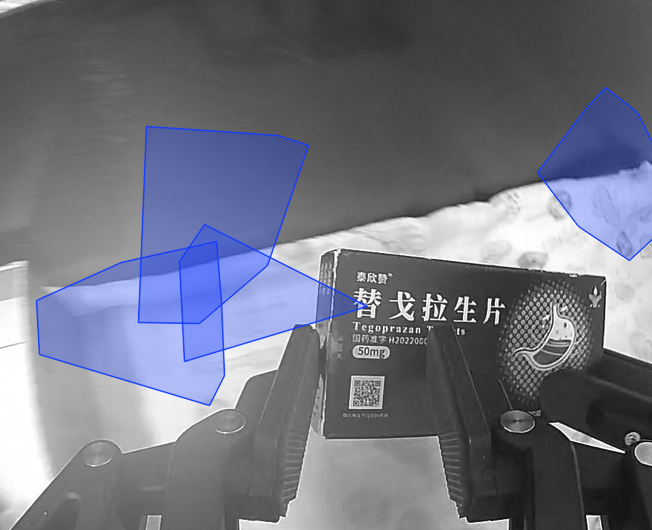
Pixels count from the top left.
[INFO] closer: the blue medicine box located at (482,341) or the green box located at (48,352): The blue medicine box.
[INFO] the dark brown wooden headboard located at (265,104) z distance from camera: 6.1 in.
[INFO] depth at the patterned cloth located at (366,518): 7.3 in.
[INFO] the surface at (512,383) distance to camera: 5.4 in.
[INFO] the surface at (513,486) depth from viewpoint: 2.6 in.
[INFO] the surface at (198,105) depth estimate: 5.7 in.
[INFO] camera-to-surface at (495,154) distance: 9.0 in.
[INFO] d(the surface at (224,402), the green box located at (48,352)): 3.4 in.
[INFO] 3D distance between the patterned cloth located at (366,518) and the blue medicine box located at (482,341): 4.4 in.
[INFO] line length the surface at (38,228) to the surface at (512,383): 7.8 in.
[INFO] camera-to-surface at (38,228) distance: 6.5 in.
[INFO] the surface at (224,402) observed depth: 8.1 in.
